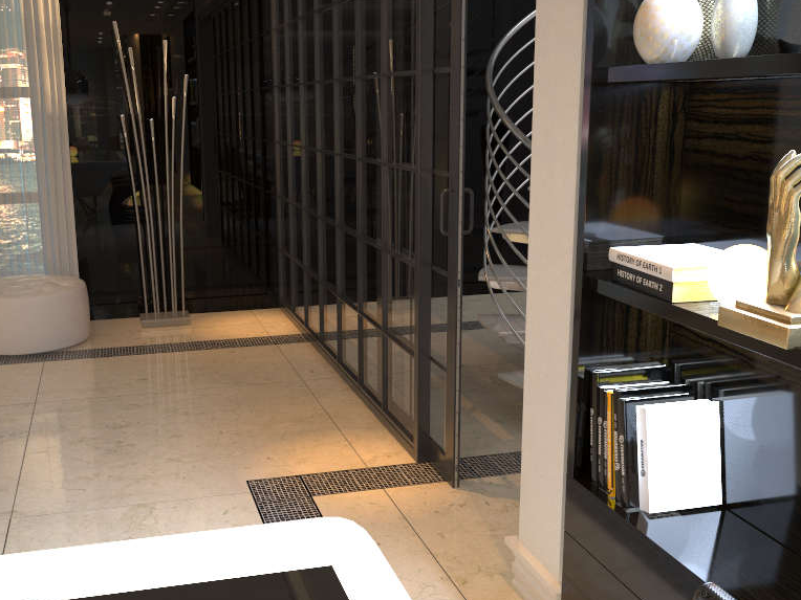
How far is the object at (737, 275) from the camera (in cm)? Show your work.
Endpoints: (731, 246), (731, 306)
Physical span ≈ 11.4 cm
Apparent span = 306 − 246 = 60 px
Focal length ≈ 930 px
Depth = focal length × physical span / apparent span = 930 × 11.4 / 60 = 176.7 cm
